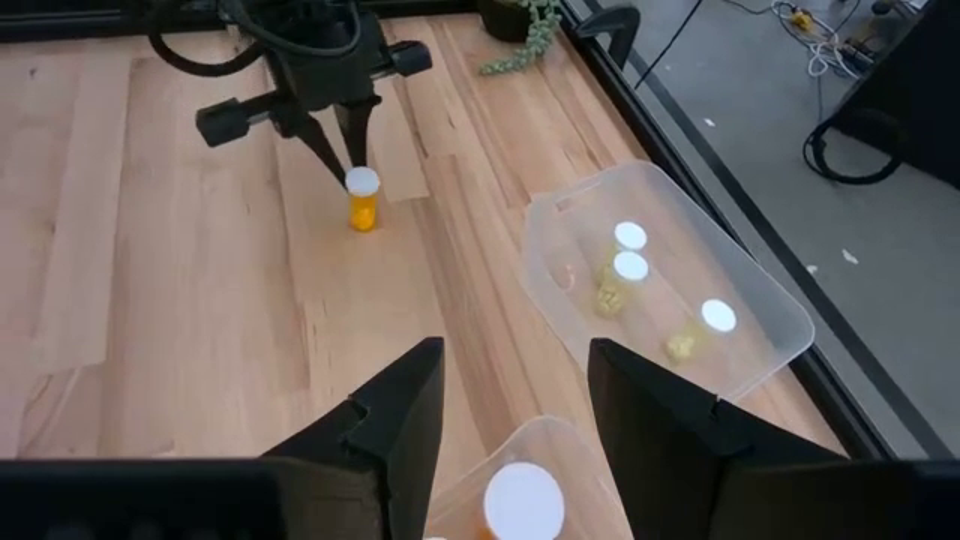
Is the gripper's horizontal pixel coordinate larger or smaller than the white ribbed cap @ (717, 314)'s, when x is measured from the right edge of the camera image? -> larger
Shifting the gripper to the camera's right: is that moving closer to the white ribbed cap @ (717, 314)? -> yes
